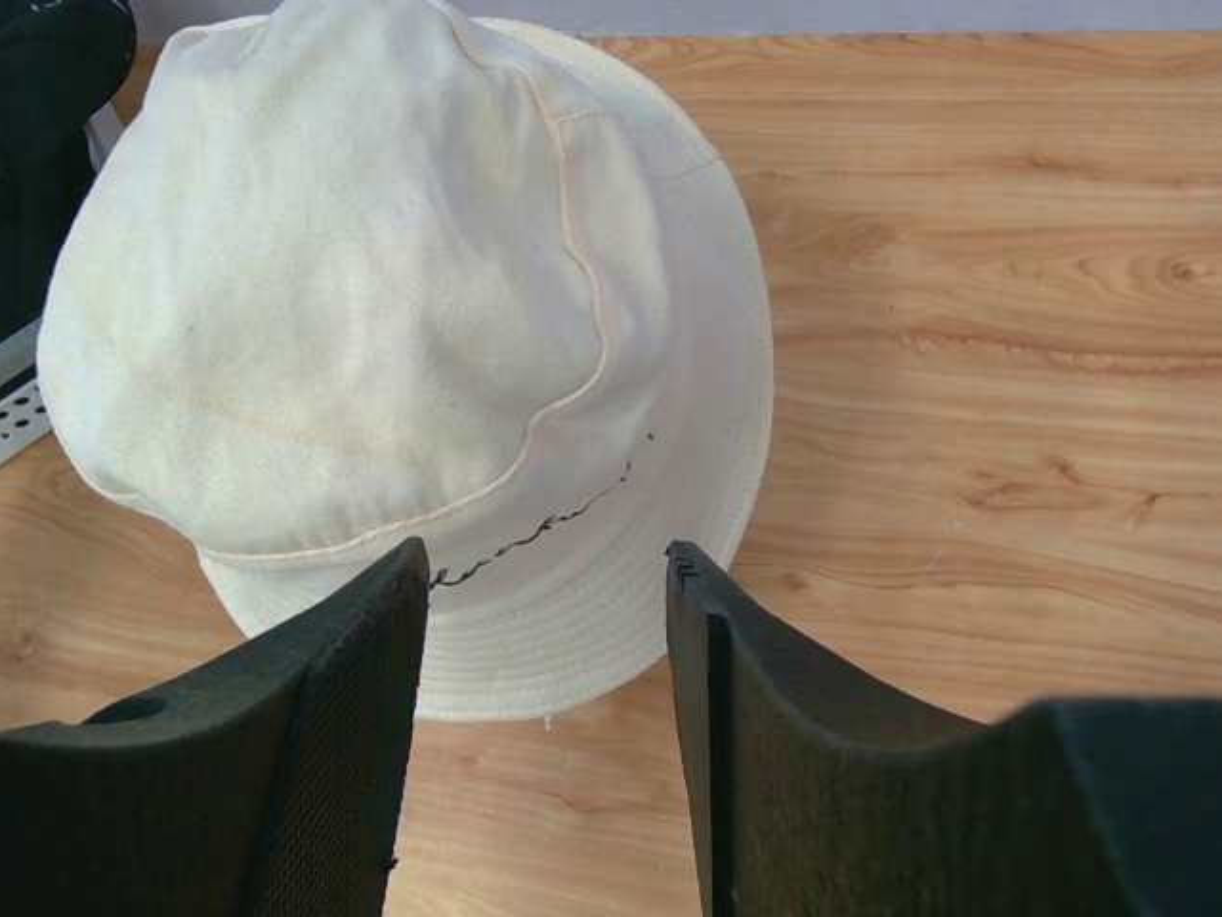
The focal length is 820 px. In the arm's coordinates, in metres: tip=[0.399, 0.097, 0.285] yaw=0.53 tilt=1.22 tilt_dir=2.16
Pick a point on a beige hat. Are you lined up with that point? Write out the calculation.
Beige hat: at (407, 314)
Spot straight below the gripper: (641, 657)
Offset right in the image ≈ -0.034 m
Offset up in the image ≈ 0.057 m
Image right, in the arm's axes = (cos(yaw), sin(yaw)) = (cos(0.53), sin(0.53)) = (0.863, 0.506)
Image up, in the arm's axes = (-sin(yaw), cos(yaw)) = (-0.506, 0.863)
Move = offset right × image right + offset up × image up = -0.034 × (0.863, 0.506) + 0.057 × (-0.506, 0.863) = (-0.058, 0.032) m
Goal = tip + move = (0.399, 0.097) + (-0.058, 0.032) = (0.341, 0.129) m
Distance to move = √((-0.058)² + 0.032²) = 0.066 m
Lined up (within 0.02 m)? 0.066 ≥ 0.02, so no
